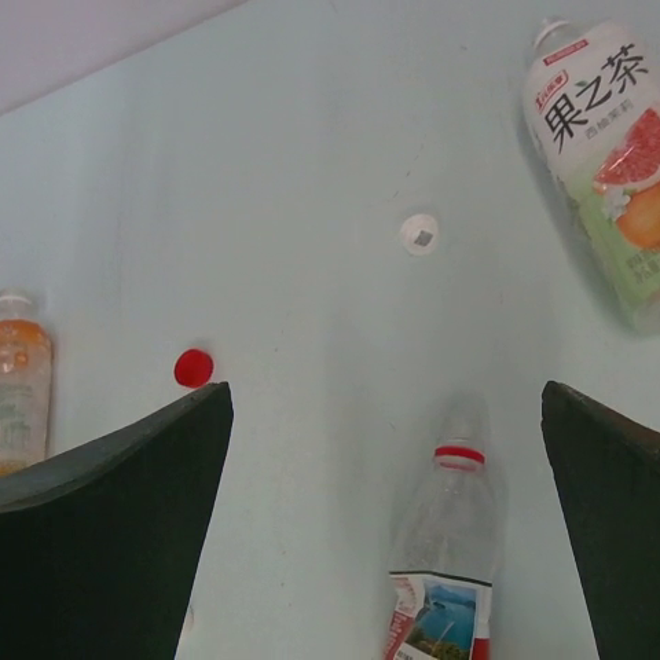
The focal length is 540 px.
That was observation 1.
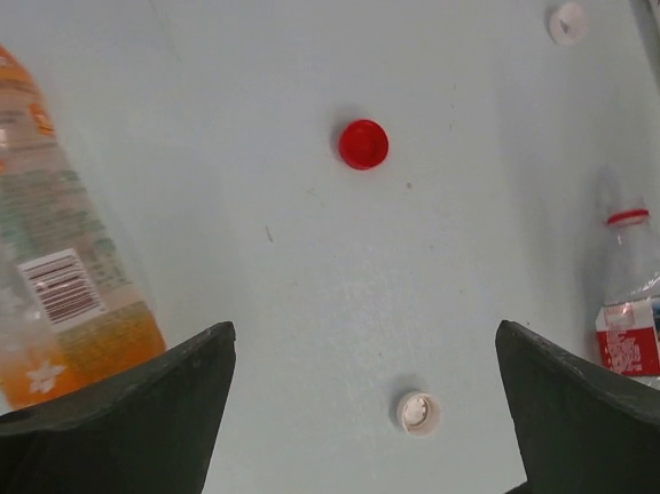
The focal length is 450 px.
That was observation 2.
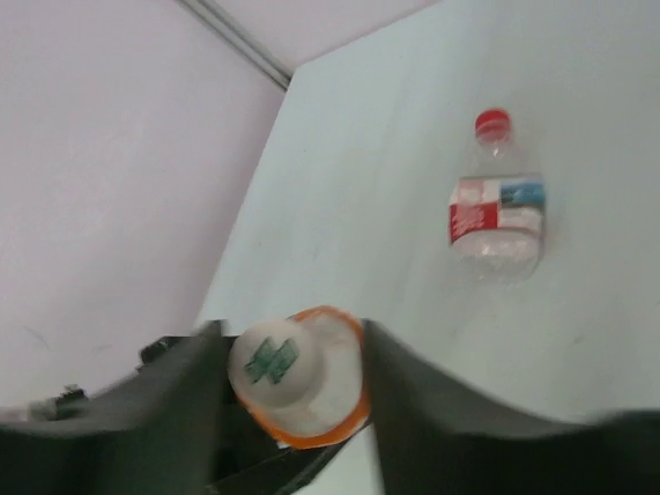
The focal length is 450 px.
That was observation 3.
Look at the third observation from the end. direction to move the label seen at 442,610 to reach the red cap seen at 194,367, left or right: left
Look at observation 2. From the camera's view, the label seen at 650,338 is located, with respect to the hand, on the right.
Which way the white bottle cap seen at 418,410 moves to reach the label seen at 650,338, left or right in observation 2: right.
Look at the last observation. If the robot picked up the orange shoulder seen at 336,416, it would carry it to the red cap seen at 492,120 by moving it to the right in the frame.
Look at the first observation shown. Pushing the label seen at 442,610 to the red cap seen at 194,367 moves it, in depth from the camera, farther
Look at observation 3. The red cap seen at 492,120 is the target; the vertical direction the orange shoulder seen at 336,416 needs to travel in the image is up.
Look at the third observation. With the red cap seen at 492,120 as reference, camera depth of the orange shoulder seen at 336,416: closer.
